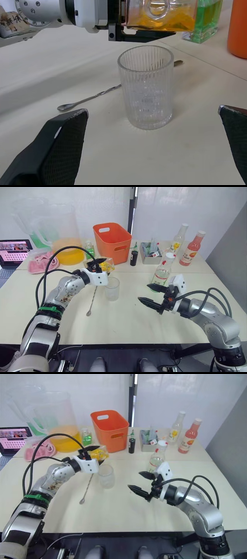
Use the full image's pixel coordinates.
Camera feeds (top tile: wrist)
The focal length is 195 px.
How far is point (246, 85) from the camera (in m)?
0.321
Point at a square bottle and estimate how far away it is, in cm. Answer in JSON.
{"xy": [161, 9], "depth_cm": 22.5}
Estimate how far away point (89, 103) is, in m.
0.316
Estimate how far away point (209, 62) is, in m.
0.385
